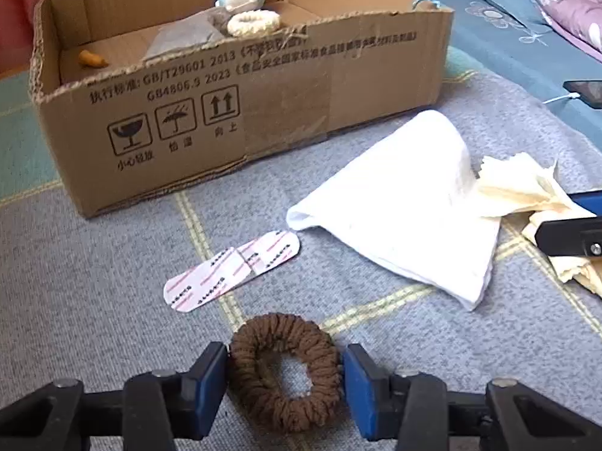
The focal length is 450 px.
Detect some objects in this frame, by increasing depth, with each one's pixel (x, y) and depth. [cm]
white adhesive bandage: [229, 268]; 20.7 cm
white cloth: [402, 204]; 21.2 cm
gray cloth: [200, 28]; 31.4 cm
small orange object: [86, 58]; 32.0 cm
cream hair tie: [261, 22]; 35.3 cm

